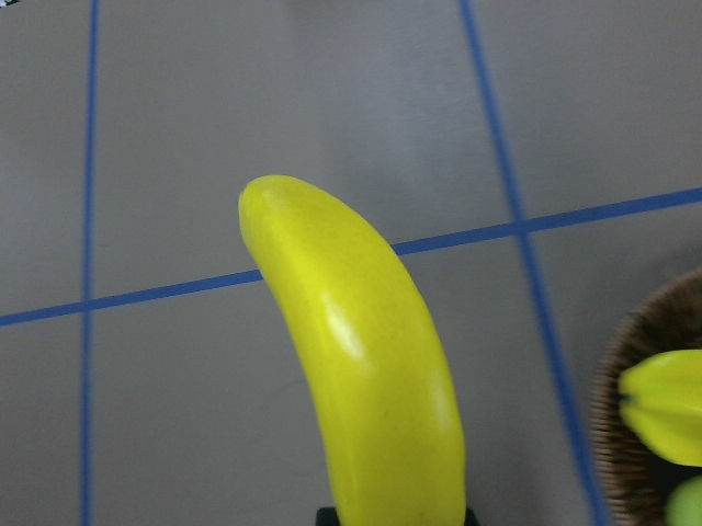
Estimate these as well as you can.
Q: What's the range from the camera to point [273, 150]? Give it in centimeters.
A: 45.3 centimeters
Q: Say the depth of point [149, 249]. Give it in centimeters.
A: 45.8 centimeters
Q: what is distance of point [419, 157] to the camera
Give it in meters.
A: 0.417 meters
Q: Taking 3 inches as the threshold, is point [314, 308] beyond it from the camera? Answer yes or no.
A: yes
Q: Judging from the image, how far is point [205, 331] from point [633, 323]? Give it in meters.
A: 0.314 meters
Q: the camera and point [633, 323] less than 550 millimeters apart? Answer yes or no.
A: yes
